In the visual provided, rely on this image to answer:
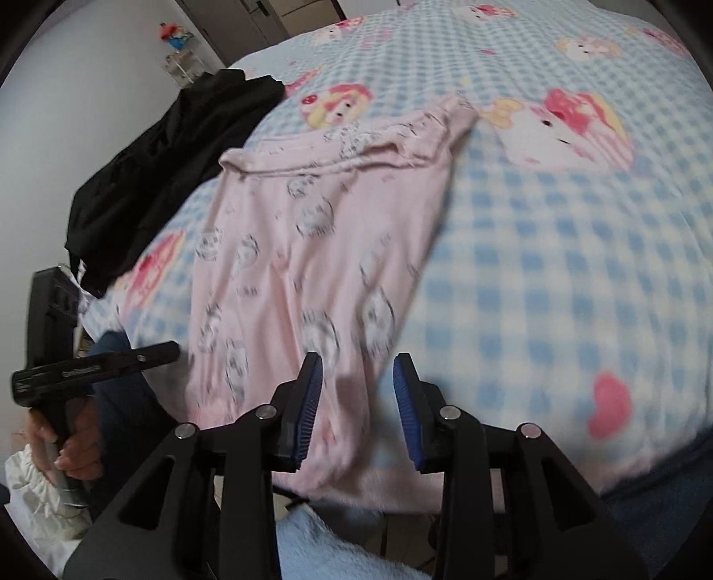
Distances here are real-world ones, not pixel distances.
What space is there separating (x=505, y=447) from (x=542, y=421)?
59 mm

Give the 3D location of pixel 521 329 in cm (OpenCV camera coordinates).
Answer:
(8.2, 1.7, 11.8)

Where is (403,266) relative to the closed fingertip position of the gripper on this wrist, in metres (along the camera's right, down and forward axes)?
(0.027, -0.053, 0.029)

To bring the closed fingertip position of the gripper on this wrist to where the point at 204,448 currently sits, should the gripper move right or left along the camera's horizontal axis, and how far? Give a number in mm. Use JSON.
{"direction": "left", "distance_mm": 44}

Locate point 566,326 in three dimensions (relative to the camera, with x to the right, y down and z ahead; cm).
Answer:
(10.4, 1.5, 10.5)

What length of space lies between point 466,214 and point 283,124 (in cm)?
27.1

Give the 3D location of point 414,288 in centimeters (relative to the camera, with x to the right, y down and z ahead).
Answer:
(3.4, -0.4, 15.6)

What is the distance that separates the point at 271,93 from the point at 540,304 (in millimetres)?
567

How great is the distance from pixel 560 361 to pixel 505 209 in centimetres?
9.7

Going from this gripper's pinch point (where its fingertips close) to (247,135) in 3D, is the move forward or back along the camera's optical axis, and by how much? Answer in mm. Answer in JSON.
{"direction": "forward", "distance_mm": 259}

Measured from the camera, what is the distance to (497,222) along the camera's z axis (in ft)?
0.48

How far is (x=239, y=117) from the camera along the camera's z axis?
39.2cm

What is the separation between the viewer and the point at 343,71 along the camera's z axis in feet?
1.01

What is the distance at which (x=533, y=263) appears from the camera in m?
0.13

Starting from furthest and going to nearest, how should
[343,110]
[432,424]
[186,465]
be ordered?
[343,110], [432,424], [186,465]

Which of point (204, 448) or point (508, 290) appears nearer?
point (204, 448)

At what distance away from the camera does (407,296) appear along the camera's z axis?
6.07 inches

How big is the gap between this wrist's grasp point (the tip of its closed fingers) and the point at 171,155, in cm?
51.8

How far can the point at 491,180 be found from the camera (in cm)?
16.0

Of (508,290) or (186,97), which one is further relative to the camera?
(186,97)

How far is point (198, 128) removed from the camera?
384 millimetres

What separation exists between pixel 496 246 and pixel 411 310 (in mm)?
62

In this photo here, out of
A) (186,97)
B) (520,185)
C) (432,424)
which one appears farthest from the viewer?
(186,97)

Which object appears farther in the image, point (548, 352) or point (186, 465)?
point (548, 352)

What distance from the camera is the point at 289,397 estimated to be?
8.5cm

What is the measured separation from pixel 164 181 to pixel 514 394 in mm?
548

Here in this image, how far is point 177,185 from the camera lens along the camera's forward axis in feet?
1.17
